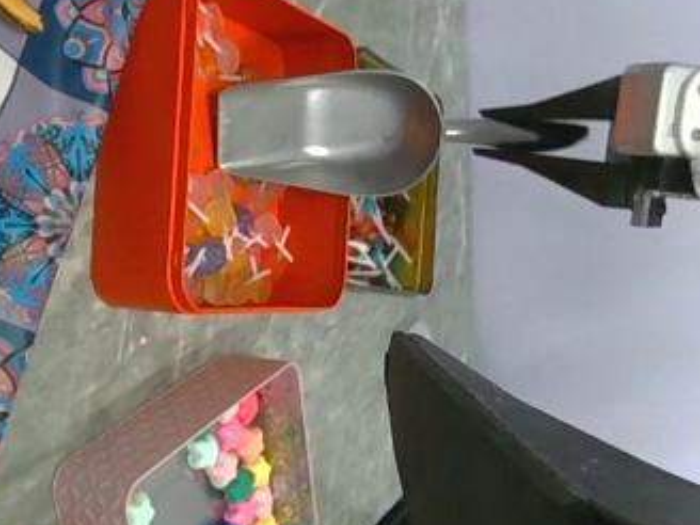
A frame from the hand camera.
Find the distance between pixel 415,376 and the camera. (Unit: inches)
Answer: I'd estimate 5.3in.
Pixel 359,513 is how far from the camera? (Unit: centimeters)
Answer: 74.1cm or so.
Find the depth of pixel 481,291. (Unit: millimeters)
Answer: Depth: 1055mm.
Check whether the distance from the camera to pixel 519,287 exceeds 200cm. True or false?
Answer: false
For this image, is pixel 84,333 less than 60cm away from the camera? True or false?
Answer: true
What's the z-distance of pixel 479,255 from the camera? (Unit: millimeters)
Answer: 1044mm, roughly.
